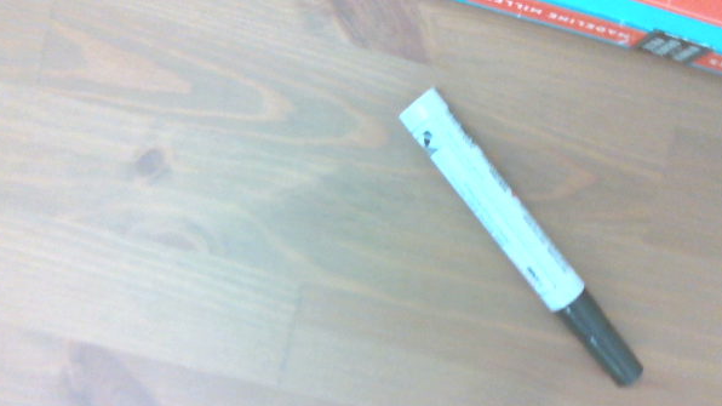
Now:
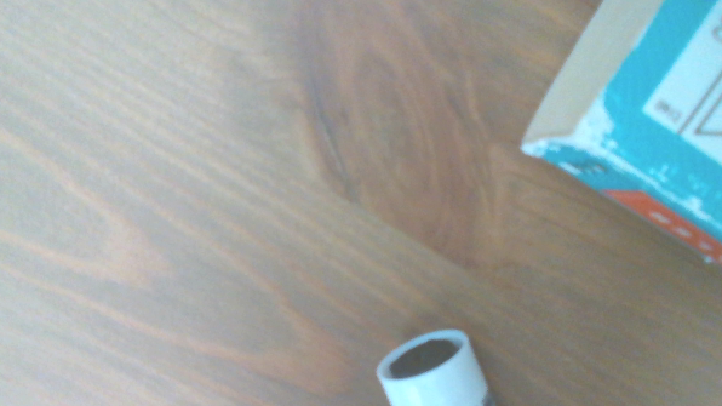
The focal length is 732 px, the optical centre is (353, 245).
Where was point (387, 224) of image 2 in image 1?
[384, 54]
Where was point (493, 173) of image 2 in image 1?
[423, 17]
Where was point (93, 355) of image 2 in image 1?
[268, 160]
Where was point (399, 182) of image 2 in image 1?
[384, 33]
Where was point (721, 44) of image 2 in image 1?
out of view
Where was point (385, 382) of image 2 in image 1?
[403, 114]
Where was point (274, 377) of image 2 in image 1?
[353, 146]
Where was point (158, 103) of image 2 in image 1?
[271, 30]
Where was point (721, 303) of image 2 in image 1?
[541, 44]
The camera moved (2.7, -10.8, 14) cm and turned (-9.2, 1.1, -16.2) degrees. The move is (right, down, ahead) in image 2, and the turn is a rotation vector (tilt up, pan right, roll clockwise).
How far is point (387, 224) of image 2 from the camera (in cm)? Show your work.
In image 1: (384, 54)
Lens distortion: small
Without the rotation = (384, 54) rotated by (9.2, -1.1, 16.2) degrees = (443, -61)
Disparity in y = -61 - 224 = -285 px
Pixels from centre = -61 - 245 = -306 px
Depth = (focal length · move down - pixels from centre · move ahead) / disparity = (732 · (-10.8) - (-306) · 14) / (-285) = (-7905.6 - (-4284)) / (-285) = -3621.6 / (-285) = 12.7 cm
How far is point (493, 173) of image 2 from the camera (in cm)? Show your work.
In image 1: (423, 17)
Lens distortion: small
Without the rotation = (423, 17) rotated by (9.2, -1.1, 16.2) degrees = (495, -88)
Disparity in y = -88 - 173 = -261 px
Pixels from centre = -88 - 245 = -333 px
Depth = (focal length · move down - pixels from centre · move ahead) / disparity = (732 · (-10.8) - (-333) · 14) / (-261) = (-7905.6 - (-4662)) / (-261) = -3243.6 / (-261) = 12.4 cm
